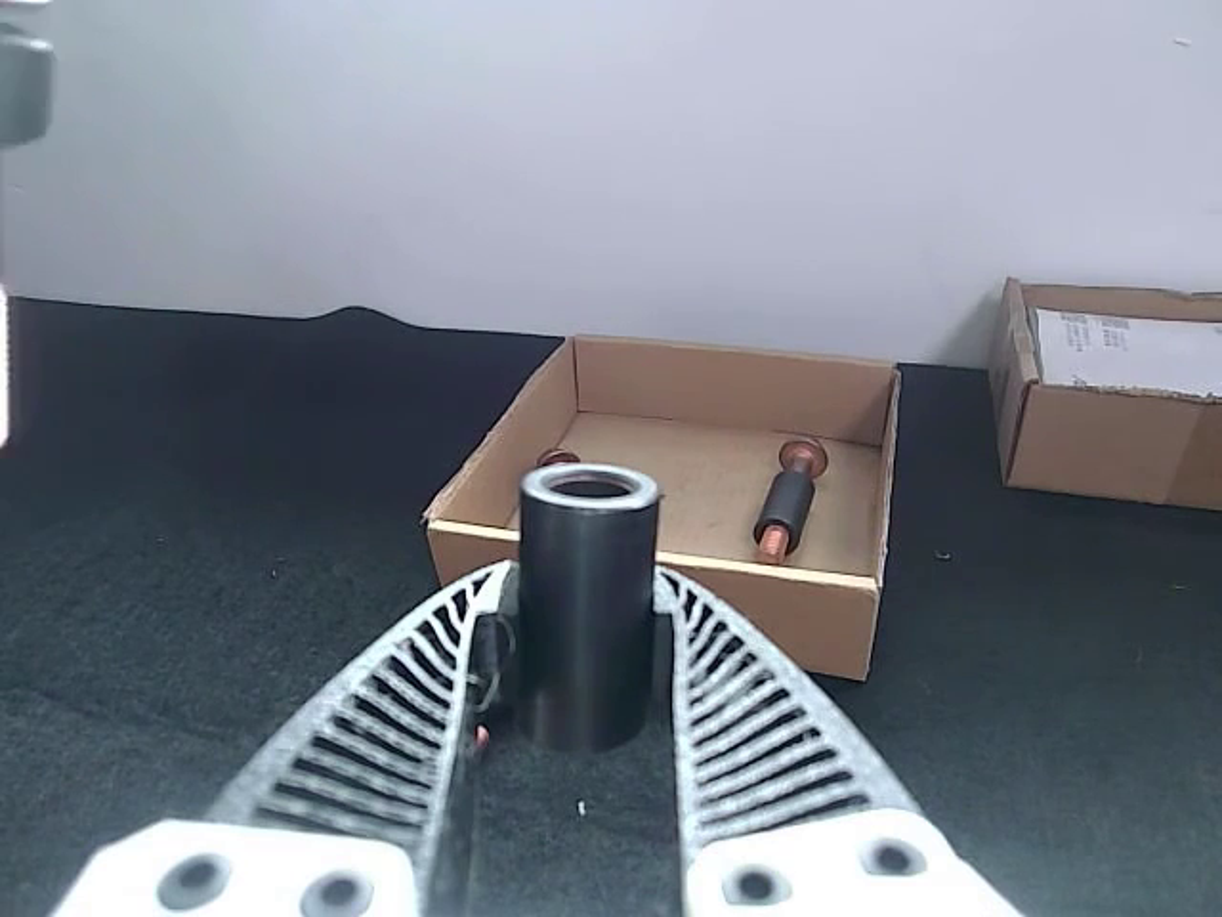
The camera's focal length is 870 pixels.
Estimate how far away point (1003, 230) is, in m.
0.44
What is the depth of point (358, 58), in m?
0.48
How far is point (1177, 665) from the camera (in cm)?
28.0
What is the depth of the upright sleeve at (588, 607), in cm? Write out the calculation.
Actual size ~ 1.8 cm
Edges: (519, 606), (651, 608)
Size in pixels = sqrt((651 - 519)**2 + (608 - 606)**2) = 132 px
Depth = focal length * actual size / size in pixels = 870 * 1.8 / 132 = 11.9 cm
